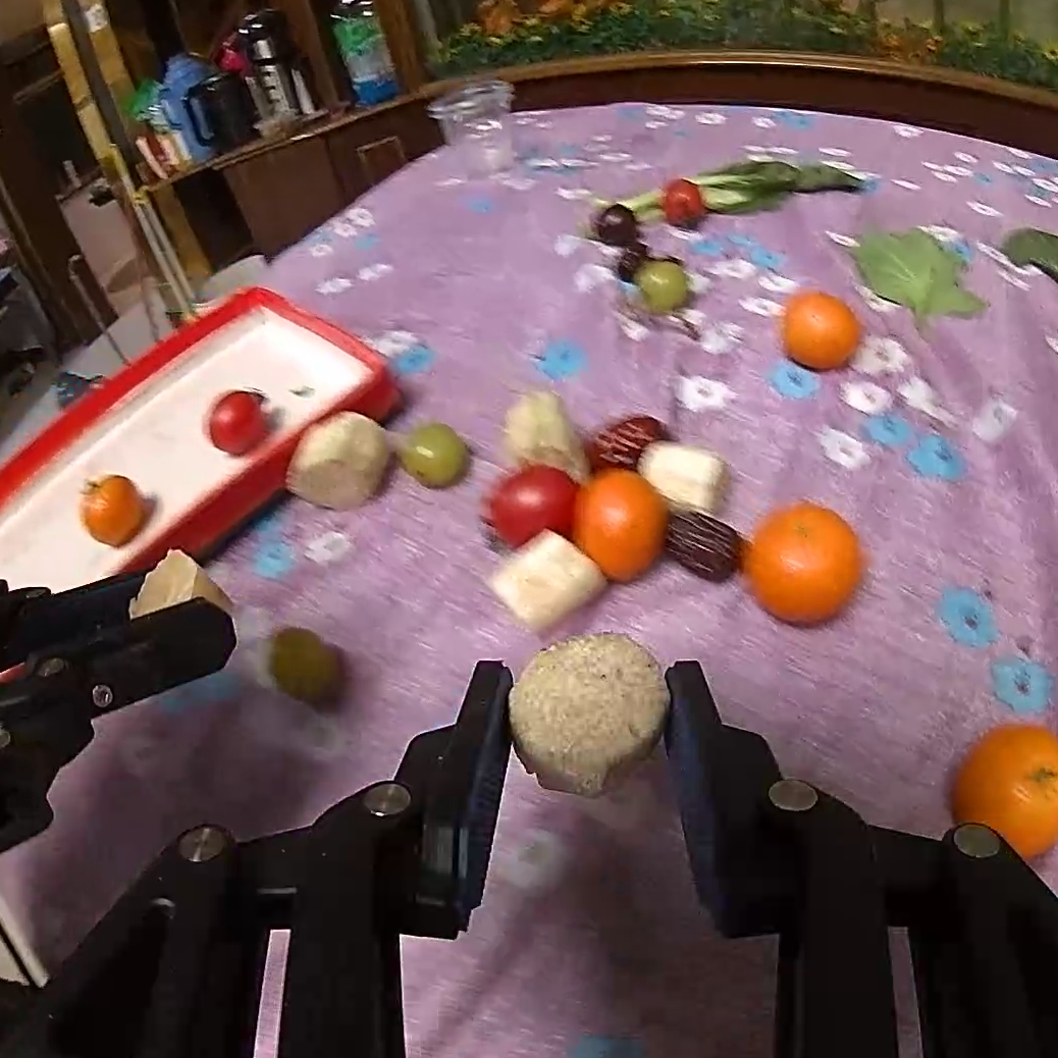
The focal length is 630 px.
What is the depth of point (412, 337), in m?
0.337
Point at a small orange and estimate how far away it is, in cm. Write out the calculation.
Pixel: (620, 519)
Edges: (584, 483), (656, 560)
Size in the image = sqrt((656 - 584)^2 + (560 - 483)^2) = 105 px
Physical size ≈ 3.3 cm
Distance = focal length * physical size / size in the image = 630 * 3.3 / 105 = 19.8 cm
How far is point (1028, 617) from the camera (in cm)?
16.9
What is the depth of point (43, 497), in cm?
29.8
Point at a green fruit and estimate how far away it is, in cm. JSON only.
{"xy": [433, 455], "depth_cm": 24.1}
